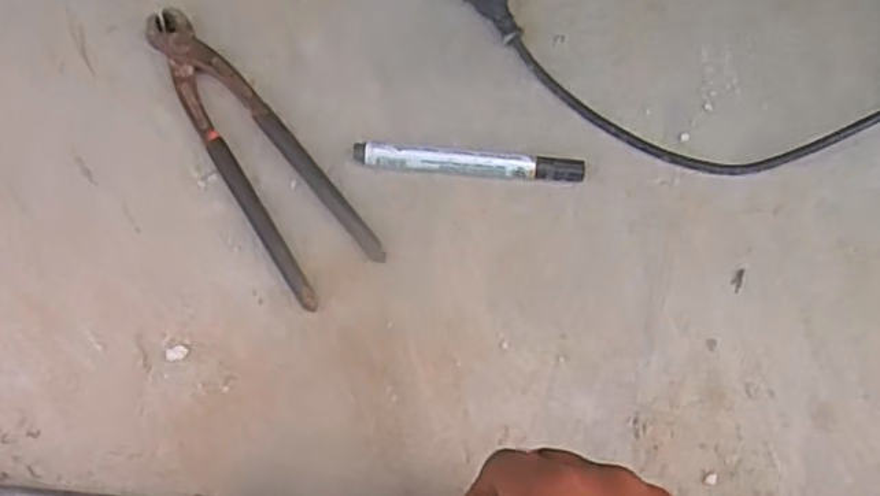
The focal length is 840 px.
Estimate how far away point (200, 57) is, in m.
0.529
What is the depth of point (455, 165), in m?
0.524
